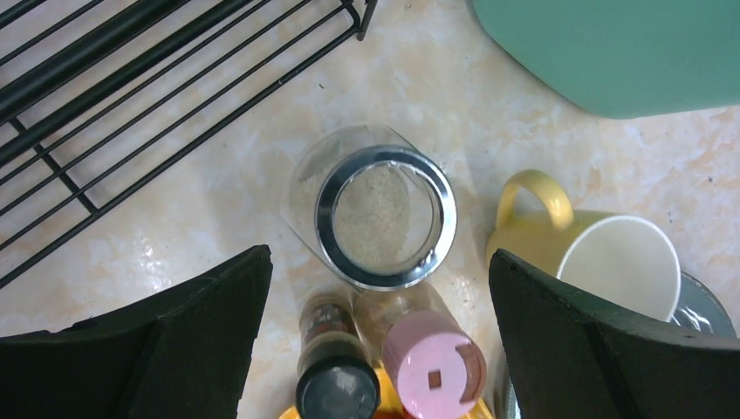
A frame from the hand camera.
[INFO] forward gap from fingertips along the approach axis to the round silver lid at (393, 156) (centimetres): 5
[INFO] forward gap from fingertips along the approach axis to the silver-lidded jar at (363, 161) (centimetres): 5
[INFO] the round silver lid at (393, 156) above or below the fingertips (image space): above
